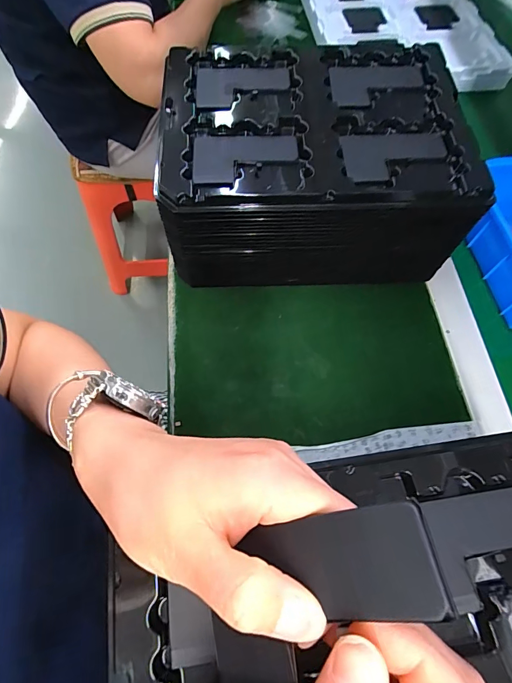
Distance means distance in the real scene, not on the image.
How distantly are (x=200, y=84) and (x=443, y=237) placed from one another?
293 mm

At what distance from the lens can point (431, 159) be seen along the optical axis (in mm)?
345

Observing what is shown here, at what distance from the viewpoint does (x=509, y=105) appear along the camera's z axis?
3.778ft

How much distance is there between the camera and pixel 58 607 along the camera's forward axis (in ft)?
0.751

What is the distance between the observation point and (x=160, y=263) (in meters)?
1.143

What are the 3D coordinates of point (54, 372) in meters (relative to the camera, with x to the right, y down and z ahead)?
(-0.149, 0.023, 0.276)

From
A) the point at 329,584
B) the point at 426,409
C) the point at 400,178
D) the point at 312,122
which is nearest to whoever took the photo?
the point at 329,584

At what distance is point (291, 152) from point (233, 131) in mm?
59

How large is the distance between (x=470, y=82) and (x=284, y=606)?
73.8cm

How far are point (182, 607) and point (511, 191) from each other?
55.9 cm

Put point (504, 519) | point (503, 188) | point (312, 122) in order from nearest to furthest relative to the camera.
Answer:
1. point (504, 519)
2. point (312, 122)
3. point (503, 188)

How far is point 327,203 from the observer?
12.61 inches

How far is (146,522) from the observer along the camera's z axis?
14.9 centimetres

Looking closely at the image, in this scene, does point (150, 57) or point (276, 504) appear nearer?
point (276, 504)

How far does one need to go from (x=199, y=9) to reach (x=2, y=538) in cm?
78.9

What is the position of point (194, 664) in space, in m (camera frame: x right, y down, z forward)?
(-0.034, 0.175, 0.207)

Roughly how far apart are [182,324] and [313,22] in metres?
0.617

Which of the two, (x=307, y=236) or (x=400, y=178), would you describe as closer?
(x=400, y=178)

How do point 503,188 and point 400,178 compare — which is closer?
point 400,178

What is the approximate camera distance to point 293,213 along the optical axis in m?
0.328

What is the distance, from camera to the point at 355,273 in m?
0.418

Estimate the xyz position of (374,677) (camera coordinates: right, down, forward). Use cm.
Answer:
(3.5, 10.0, 11.4)

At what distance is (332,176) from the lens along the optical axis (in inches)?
12.65
